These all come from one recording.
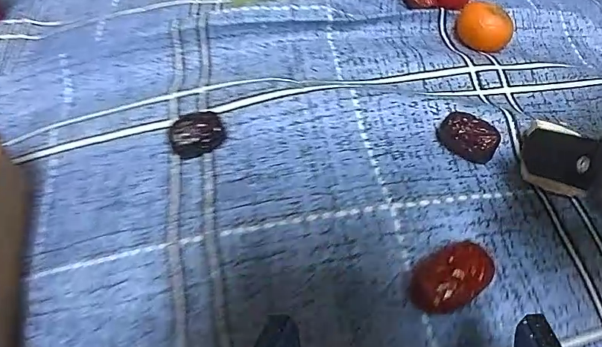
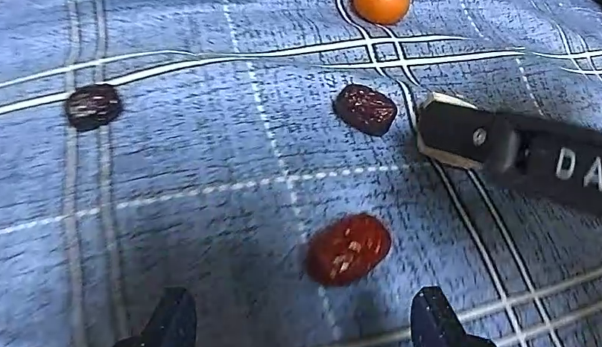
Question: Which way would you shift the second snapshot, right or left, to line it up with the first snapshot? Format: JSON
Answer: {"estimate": "right"}

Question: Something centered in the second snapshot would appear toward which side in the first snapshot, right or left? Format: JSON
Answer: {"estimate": "right"}

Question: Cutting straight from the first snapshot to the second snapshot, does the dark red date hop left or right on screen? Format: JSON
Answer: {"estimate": "left"}

